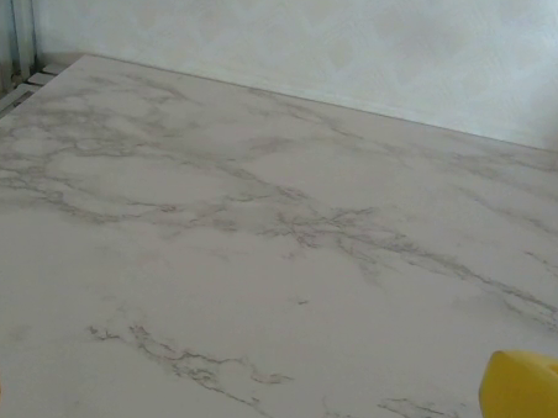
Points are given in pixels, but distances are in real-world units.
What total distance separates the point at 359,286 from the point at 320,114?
0.230 m

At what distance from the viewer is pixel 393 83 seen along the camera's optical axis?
47.8 centimetres

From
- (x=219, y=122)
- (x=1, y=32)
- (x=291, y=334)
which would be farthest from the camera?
(x=1, y=32)

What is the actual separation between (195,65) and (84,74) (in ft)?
0.357

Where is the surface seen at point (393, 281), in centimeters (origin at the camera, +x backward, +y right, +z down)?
(-29.5, 6.8, 4.4)

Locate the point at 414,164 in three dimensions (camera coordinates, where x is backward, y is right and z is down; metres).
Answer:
(-0.423, 0.114, -0.037)

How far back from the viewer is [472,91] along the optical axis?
47.6 centimetres

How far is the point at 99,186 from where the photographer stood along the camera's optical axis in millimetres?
311

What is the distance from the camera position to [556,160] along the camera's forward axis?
0.486m

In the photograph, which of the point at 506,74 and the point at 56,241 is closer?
the point at 56,241

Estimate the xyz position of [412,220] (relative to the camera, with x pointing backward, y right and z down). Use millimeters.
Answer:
(-354, 94, 8)

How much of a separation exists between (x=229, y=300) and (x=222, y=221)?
6.8cm

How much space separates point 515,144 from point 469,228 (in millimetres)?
186

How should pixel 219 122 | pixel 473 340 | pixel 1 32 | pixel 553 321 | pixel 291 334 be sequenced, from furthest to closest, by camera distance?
pixel 1 32 → pixel 219 122 → pixel 553 321 → pixel 473 340 → pixel 291 334

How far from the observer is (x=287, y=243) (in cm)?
30.4

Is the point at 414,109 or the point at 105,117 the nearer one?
the point at 105,117

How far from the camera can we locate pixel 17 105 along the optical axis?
408mm

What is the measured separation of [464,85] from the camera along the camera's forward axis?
47.3 cm

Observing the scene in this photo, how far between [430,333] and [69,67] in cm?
39.4

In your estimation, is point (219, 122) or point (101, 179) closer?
point (101, 179)

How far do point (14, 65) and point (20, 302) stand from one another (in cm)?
33.8

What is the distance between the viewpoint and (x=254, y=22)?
0.457 metres

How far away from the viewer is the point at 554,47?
1.469 feet
